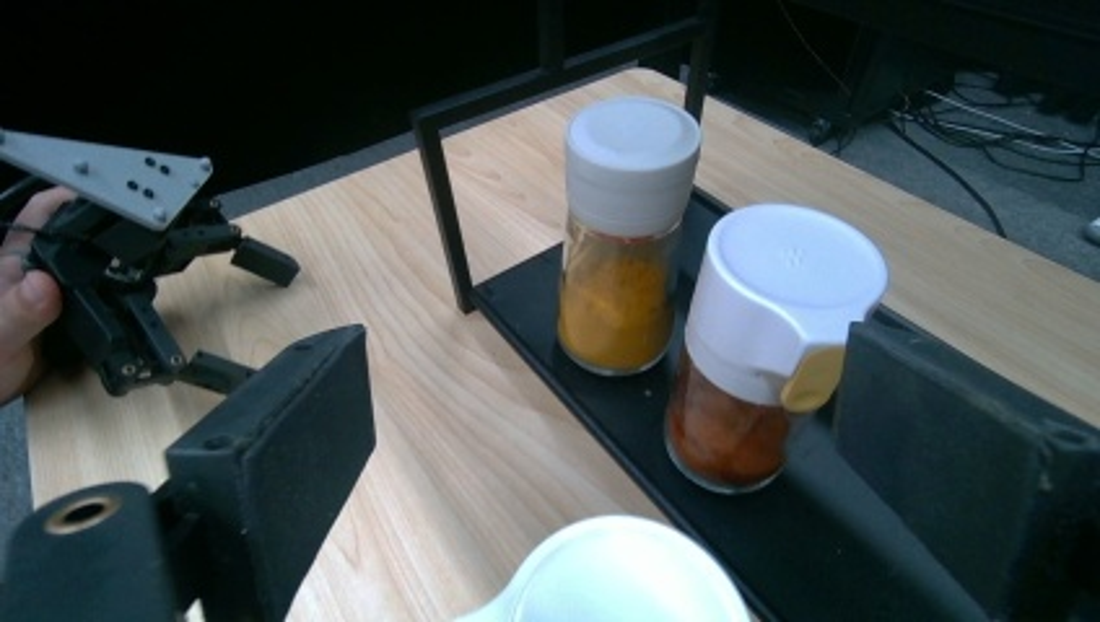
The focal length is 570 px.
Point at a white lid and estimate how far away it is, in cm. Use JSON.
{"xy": [792, 273], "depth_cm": 18.7}
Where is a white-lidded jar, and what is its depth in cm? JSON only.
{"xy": [631, 136], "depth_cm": 23.2}
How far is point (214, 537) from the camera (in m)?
0.061
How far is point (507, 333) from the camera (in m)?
0.338
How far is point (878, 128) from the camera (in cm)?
167.4
